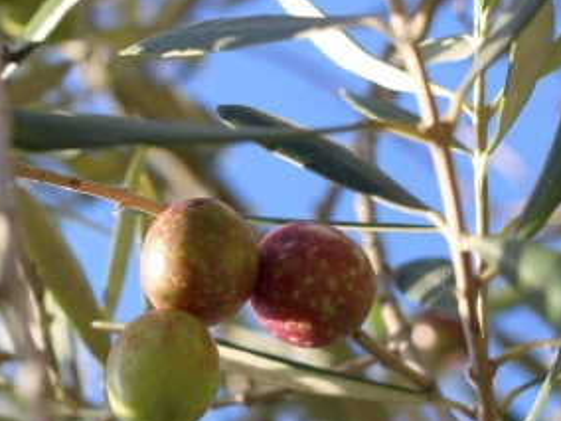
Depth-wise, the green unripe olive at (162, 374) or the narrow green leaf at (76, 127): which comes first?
narrow green leaf
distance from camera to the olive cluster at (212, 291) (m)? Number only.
0.244
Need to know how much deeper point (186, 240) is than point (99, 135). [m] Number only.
0.048
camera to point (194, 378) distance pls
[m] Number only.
0.234
